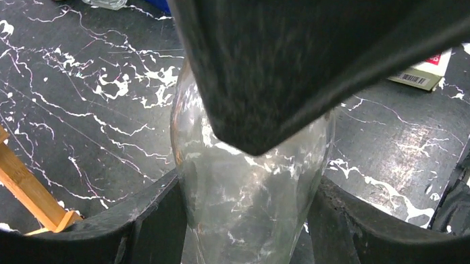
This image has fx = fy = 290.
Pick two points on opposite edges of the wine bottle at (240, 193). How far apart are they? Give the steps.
True size ≈ 5.2 cm
Edge pixels: (177, 170), (305, 218)
Size in pixels = √((305 − 177)² + (218 − 170)²) = 137 px
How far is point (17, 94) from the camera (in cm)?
33.6
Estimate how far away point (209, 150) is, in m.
0.10
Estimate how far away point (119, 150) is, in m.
0.30
